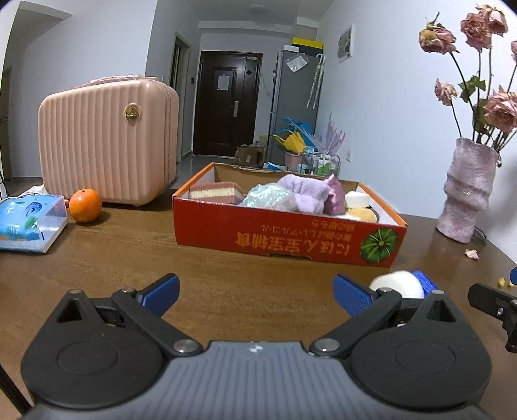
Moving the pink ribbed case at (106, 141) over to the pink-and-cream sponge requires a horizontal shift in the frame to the right.
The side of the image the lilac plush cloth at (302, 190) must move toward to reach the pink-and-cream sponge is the left.
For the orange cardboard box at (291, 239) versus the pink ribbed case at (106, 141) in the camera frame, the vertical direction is down.
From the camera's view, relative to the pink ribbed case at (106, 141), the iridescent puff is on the right.
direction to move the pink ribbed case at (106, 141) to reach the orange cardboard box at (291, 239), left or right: right
